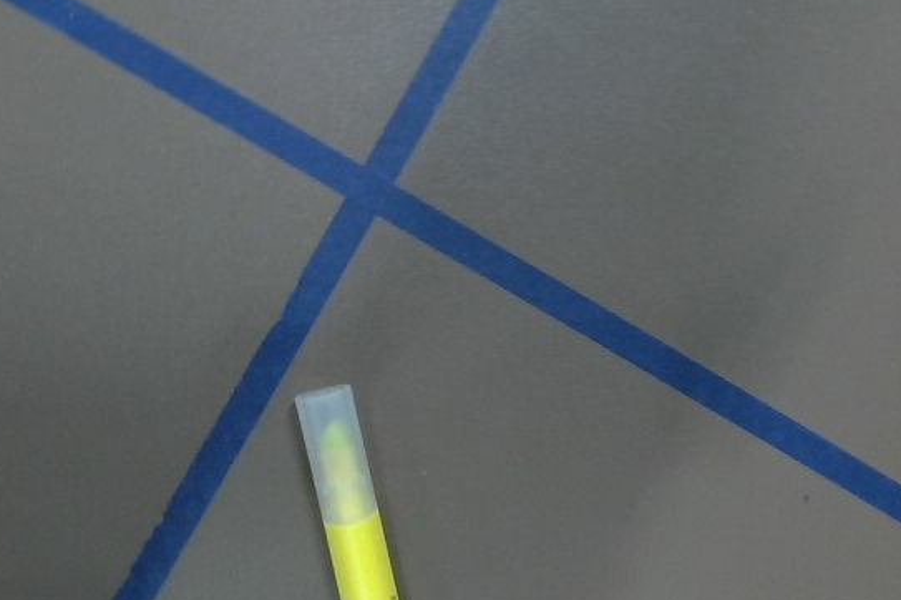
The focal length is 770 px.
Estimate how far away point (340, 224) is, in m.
0.215
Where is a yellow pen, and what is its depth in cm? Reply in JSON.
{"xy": [362, 582], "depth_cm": 20.7}
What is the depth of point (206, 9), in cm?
20.9
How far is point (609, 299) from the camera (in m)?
0.224
